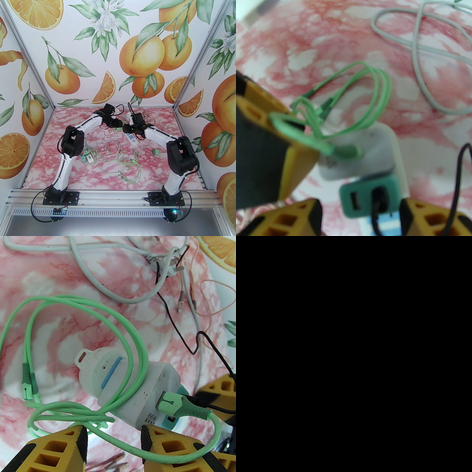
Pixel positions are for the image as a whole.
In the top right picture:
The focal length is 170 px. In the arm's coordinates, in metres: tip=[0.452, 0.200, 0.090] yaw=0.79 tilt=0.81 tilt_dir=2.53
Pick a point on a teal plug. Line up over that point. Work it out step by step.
Teal plug: pixel (363, 189)
Where the gripper would land: (367, 207)
Gap right in the picture ≈ -0.003 m
Gap up in the picture ≈ 0.013 m
Picture right, in the arm's axes = (cos(yaw), sin(yaw)) = (cos(0.79), sin(0.79)) = (0.704, 0.710)
Picture up, in the arm's axes = (-sin(yaw), cos(yaw)) = (-0.710, 0.704)
Move = gap right × picture right + gap up × picture up = -0.003 × (0.704, 0.710) + 0.013 × (-0.710, 0.704) = (-0.011, 0.007) m
Target = tip + move = (0.452, 0.200) + (-0.011, 0.007) = (0.441, 0.207) m
Length of the move = √((-0.011)² + 0.007²) = 0.013 m
Lined up before moving (within 0.02 m)? 0.013 < 0.02, so yes
